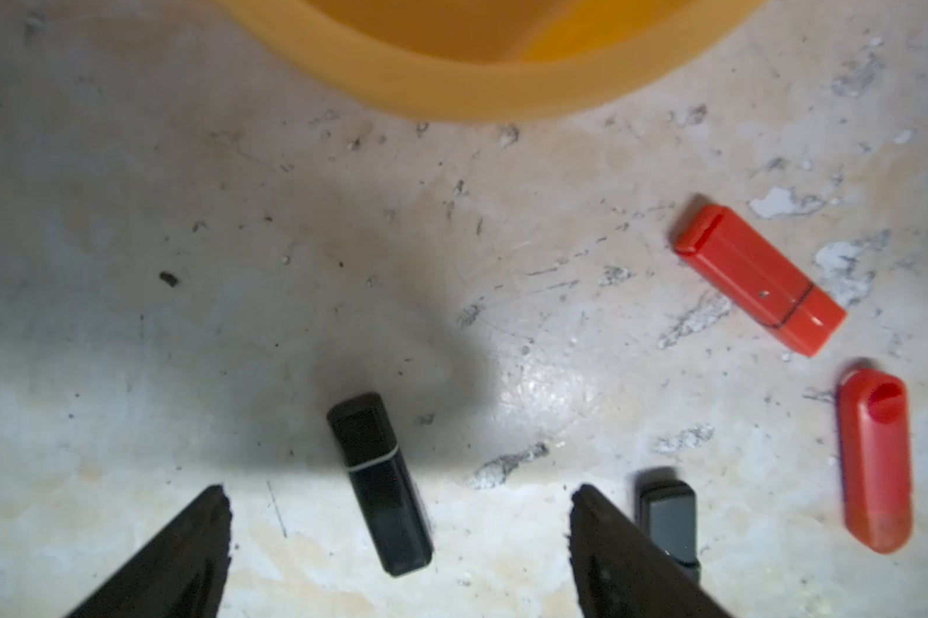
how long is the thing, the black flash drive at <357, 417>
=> 2.3 inches.
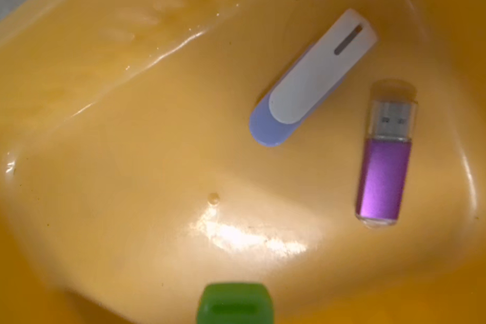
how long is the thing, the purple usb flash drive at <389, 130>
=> 2.0 inches.
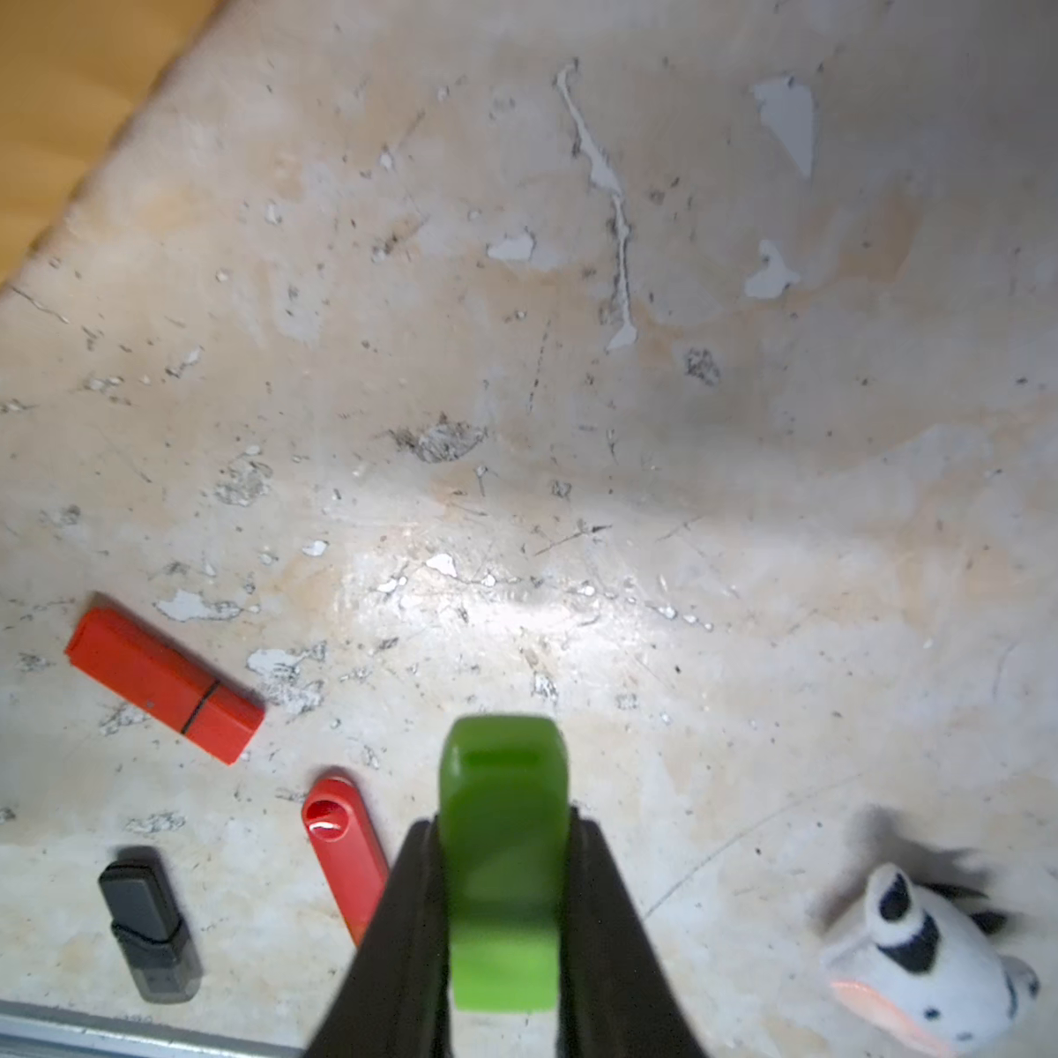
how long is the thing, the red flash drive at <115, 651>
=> 2.1 inches.
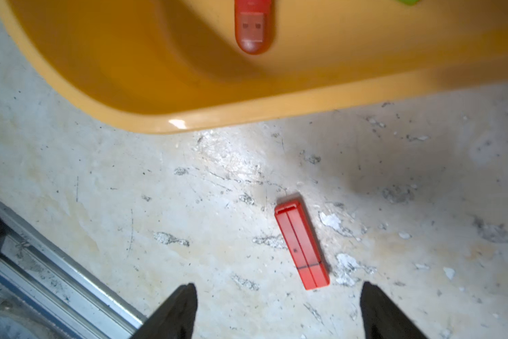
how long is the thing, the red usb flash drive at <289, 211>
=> 2.2 inches.
